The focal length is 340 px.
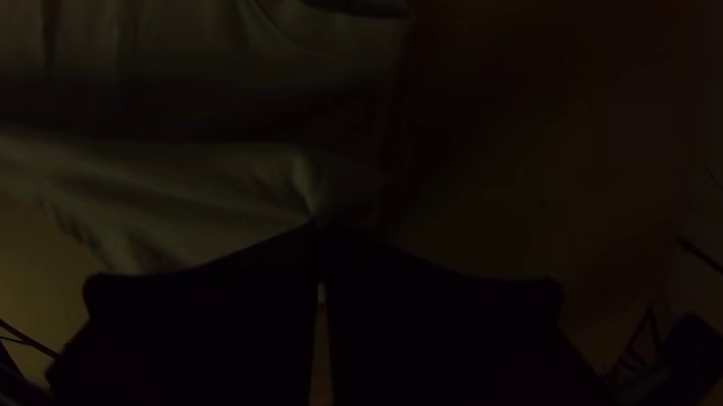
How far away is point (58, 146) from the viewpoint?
0.13 metres

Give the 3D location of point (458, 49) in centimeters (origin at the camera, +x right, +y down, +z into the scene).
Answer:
(5.2, -7.6, 15.7)

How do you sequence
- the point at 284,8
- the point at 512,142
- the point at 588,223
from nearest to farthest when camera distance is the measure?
the point at 284,8 < the point at 512,142 < the point at 588,223

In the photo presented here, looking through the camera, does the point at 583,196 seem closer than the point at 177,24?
No

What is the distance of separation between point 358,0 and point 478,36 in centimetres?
6.5

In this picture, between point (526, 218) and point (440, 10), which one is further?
point (526, 218)

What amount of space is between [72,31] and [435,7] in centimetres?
21.8

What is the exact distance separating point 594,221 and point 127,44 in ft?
1.07

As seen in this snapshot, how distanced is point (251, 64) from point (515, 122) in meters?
0.15

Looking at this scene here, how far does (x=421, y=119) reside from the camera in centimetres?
17.0

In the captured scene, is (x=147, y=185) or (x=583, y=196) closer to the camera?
(x=147, y=185)

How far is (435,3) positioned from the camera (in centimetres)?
14.7

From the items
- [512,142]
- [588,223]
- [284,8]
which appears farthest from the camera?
[588,223]

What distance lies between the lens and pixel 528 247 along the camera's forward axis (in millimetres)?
208

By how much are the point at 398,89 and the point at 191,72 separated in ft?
0.35

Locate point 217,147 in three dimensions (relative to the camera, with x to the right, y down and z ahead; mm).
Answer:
(-67, -25, 147)

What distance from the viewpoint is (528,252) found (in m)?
0.21

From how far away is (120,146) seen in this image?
5.50 inches

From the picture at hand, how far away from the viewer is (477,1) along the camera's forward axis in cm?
14.7

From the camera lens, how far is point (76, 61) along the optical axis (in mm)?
140

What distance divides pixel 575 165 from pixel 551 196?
0.083 feet

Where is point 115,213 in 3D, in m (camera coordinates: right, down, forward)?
(-0.129, 0.012, 0.147)

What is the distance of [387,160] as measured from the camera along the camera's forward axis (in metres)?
0.18
